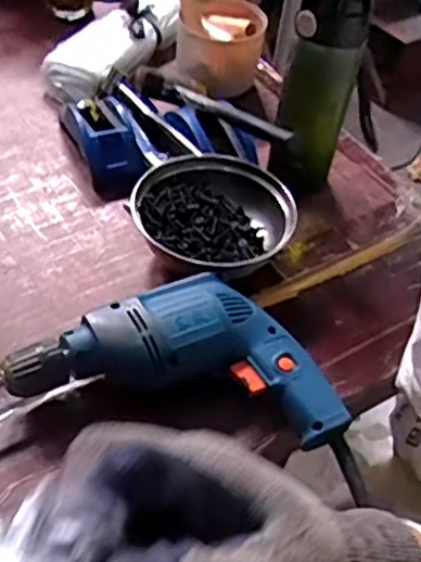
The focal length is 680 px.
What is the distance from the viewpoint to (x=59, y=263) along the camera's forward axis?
2.153 ft

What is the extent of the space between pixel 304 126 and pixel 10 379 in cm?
41.3

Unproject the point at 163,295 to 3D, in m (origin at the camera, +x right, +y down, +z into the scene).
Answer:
(-0.040, 0.013, 0.570)

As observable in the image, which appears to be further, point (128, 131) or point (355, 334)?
point (128, 131)

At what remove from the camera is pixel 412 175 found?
6.662ft

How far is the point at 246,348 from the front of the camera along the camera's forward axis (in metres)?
0.554

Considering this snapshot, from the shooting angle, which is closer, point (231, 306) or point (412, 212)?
point (231, 306)

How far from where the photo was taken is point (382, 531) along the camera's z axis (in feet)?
0.844

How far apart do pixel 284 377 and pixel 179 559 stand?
37.5cm

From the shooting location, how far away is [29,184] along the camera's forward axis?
740 millimetres

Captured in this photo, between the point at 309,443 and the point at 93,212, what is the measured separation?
341 millimetres

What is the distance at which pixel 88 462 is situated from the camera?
182 mm

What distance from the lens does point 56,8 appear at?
3.285 ft

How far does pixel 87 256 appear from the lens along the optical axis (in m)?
0.667

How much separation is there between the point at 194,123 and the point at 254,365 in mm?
331

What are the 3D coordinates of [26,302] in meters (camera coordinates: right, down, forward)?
(-0.171, 0.020, 0.623)

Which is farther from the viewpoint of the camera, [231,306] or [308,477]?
[308,477]

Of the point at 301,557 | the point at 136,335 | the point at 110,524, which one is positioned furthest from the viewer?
the point at 136,335

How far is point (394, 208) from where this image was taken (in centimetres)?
77.5

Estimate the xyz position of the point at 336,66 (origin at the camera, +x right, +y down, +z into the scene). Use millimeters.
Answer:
(121, -204, 685)

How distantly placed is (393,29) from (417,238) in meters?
1.584

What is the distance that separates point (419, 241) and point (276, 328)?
24.5 cm

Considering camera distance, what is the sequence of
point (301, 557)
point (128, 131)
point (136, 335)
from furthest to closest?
point (128, 131), point (136, 335), point (301, 557)
